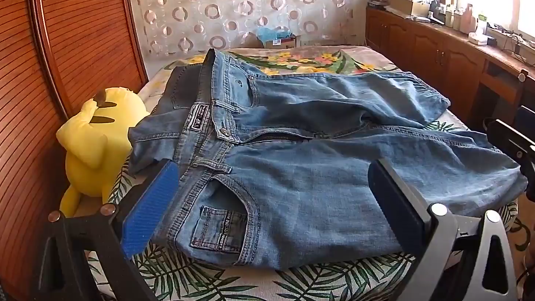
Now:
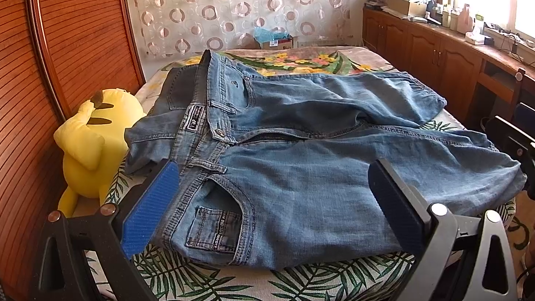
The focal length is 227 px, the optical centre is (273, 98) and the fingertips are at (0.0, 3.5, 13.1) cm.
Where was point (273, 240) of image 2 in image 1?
[278, 240]
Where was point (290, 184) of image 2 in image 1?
[295, 184]
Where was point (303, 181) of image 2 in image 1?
[308, 181]
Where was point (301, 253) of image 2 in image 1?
[306, 253]
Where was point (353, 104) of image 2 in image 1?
[358, 104]
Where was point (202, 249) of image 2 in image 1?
[207, 249]
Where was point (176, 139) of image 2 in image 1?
[180, 138]
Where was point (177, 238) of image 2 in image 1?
[182, 238]
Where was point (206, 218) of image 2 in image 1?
[211, 218]
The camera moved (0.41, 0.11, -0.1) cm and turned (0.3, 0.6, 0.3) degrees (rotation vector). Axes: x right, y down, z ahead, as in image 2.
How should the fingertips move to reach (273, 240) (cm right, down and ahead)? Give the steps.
In image 1: (278, 240)
Lens distortion: too large to triangulate
Depth ≈ 20.0 cm
Right of the camera ≈ 0.0 cm
Down from the camera ≈ 14.5 cm
Offset = (right, down, depth) − fingertips = (0.0, 14.5, 20.0) − (0.0, 3.5, 13.1) = (0.0, 11.0, 6.9) cm
Between the fingers? no
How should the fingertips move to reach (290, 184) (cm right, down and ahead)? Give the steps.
In image 1: (295, 184)
Lens distortion: small
With the camera's turn undone = (295, 184) rotated by (-0.3, -0.6, -0.3) degrees = (293, 185)
Parallax in x = 293 − 290 = 3 px, too small to triangulate
Depth ≈ 27.0 cm
Right of the camera ≈ 2.1 cm
Down from the camera ≈ 10.8 cm
Offset = (right, down, depth) − fingertips = (2.1, 10.8, 27.0) − (0.0, 3.5, 13.1) = (2.1, 7.3, 13.9) cm
Between the fingers? no
